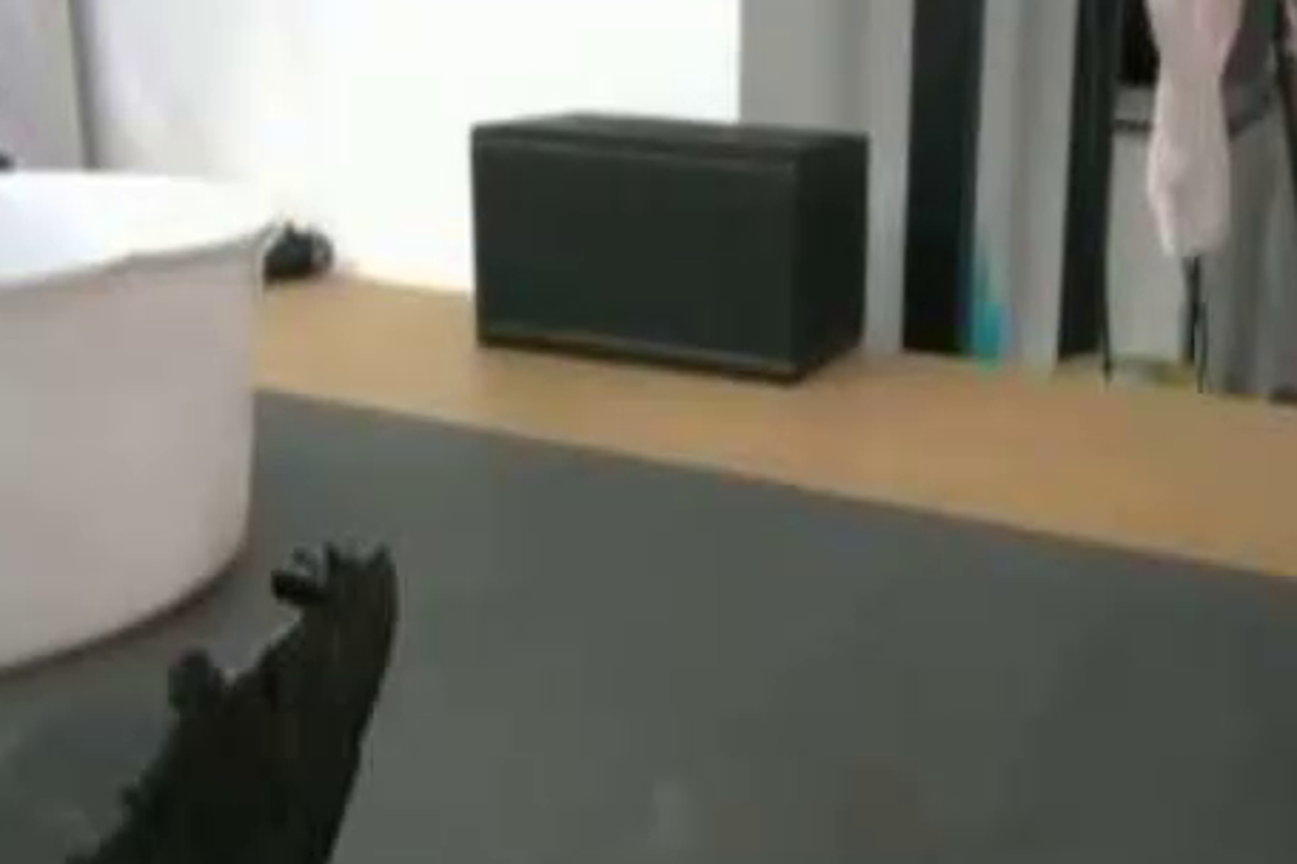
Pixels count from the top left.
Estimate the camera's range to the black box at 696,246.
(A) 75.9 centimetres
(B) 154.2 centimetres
A
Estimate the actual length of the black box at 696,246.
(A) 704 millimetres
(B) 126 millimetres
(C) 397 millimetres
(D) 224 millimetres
D
